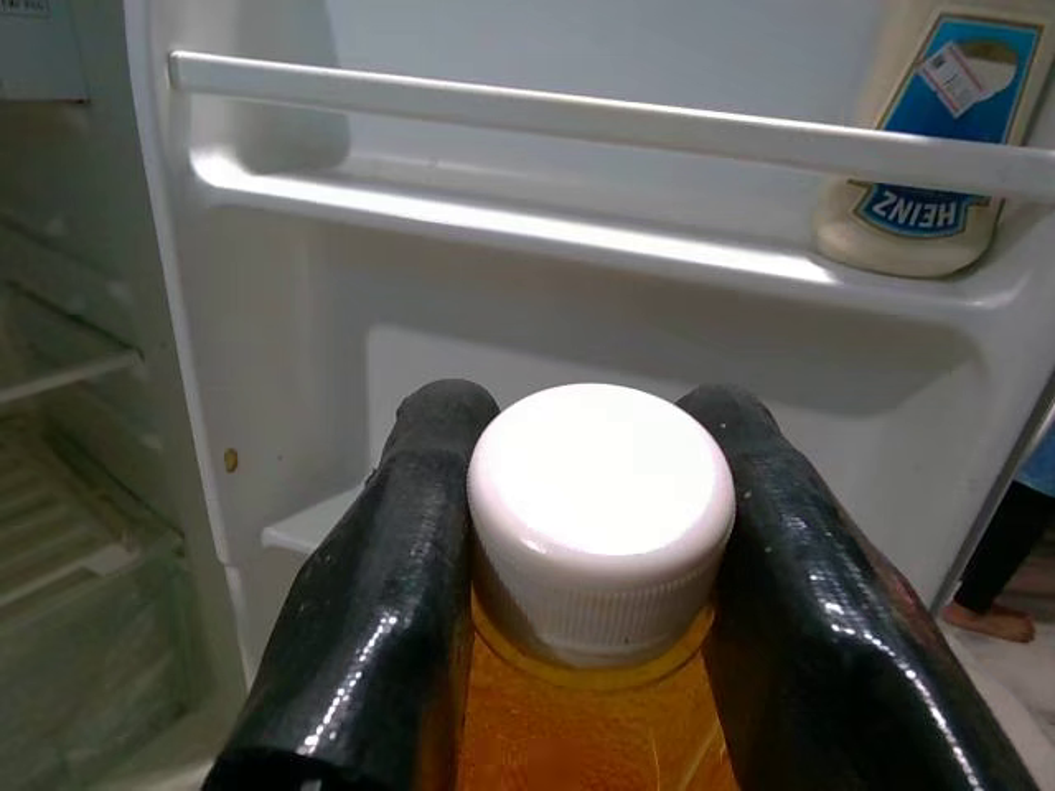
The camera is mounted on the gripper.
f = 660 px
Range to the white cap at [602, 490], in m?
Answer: 0.07 meters
